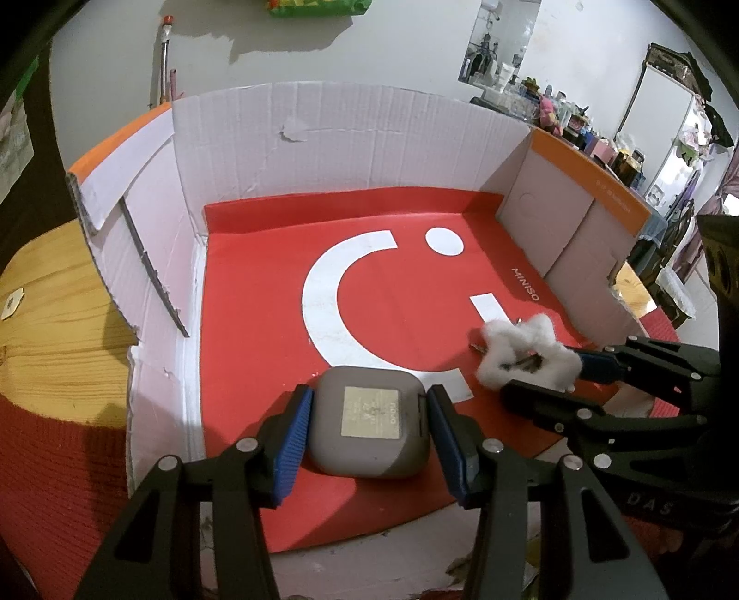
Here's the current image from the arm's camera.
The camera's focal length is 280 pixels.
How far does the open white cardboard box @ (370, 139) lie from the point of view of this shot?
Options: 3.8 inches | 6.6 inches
6.6 inches
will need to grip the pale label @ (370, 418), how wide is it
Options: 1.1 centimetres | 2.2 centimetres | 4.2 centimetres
2.2 centimetres
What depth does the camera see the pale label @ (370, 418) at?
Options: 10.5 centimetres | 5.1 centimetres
10.5 centimetres
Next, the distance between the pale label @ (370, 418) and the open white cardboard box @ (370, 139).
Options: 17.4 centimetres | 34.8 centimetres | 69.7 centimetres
17.4 centimetres
